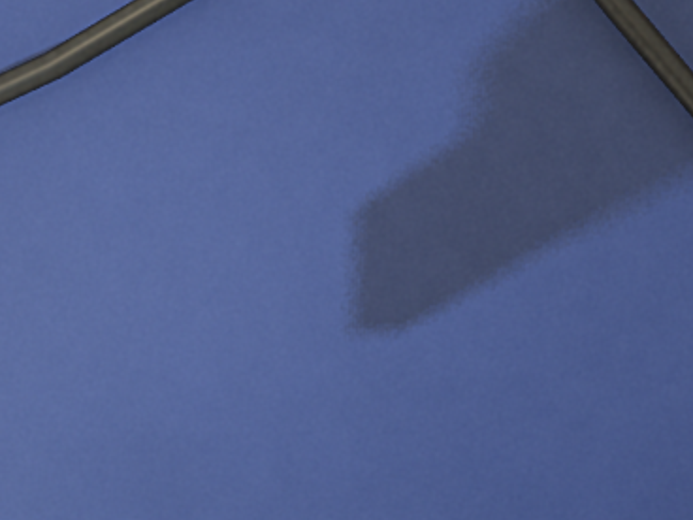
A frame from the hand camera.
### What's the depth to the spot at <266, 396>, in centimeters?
17.6 centimeters

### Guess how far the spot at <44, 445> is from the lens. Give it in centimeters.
17.8 centimeters

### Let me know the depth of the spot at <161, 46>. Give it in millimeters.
160 millimeters

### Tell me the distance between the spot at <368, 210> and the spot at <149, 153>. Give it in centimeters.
4.4 centimeters

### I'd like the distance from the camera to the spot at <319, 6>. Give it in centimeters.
15.9 centimeters

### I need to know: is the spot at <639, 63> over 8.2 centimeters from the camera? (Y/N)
Y

